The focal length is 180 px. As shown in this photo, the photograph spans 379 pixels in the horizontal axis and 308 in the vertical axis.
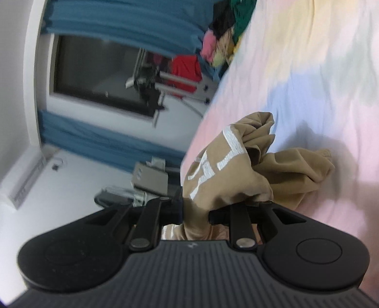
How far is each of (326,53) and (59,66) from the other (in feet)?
8.16

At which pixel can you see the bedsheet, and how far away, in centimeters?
(324, 70), 21.8 centimeters

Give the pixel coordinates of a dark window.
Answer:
(98, 70)

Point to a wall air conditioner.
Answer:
[25,177]

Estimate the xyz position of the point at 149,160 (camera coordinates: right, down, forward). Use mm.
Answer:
(-494, 75, 2189)

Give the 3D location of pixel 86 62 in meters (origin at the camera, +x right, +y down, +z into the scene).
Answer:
(-1.196, -1.034, 1.637)

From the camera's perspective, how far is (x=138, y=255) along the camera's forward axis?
0.172 ft

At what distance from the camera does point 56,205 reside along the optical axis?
147.2 cm

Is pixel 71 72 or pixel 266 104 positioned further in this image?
pixel 71 72

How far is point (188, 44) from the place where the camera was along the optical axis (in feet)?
4.62

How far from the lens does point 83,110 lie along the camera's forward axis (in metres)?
1.88

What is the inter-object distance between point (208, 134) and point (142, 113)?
1518 millimetres

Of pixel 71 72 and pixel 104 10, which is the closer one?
pixel 104 10

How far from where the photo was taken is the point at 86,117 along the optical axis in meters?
1.93

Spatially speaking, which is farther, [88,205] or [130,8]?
[88,205]

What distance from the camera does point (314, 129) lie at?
0.23m

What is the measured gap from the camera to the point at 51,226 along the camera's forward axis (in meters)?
1.27

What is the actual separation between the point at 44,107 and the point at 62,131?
448 millimetres

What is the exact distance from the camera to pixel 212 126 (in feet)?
2.25

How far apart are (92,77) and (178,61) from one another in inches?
46.12
